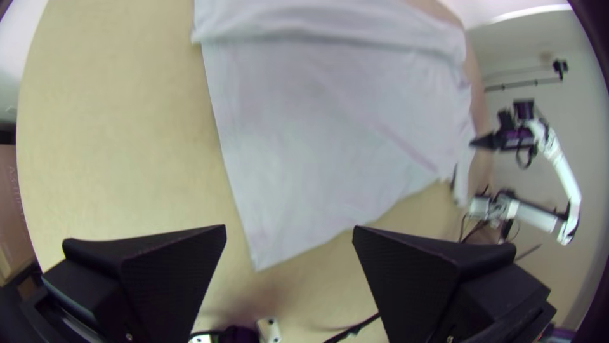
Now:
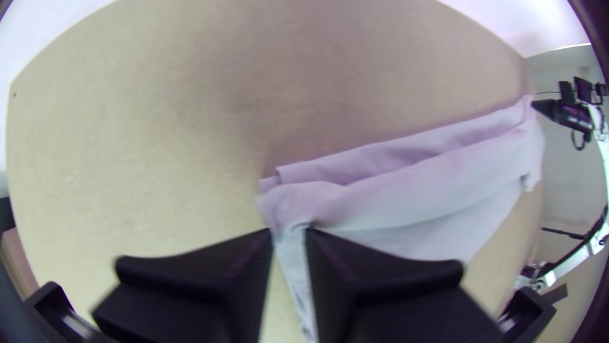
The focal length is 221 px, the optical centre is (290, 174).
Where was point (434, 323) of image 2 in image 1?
on the gripper
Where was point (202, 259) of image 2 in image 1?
on the gripper
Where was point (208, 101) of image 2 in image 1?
out of view
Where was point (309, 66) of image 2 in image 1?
out of view
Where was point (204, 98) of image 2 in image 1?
out of view
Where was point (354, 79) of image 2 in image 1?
out of view
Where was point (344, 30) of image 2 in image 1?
out of view
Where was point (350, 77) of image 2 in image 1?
out of view
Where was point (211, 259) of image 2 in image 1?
on the gripper
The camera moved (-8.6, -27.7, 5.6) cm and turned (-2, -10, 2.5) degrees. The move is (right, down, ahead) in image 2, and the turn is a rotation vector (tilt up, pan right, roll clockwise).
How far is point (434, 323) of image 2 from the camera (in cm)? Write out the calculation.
Same point in image 1: it moves with the camera, so can't triangulate
Estimated depth ≈ 2.9 cm
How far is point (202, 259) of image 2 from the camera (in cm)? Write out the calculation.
Same point in image 1: it moves with the camera, so can't triangulate
Estimated depth ≈ 5.4 cm
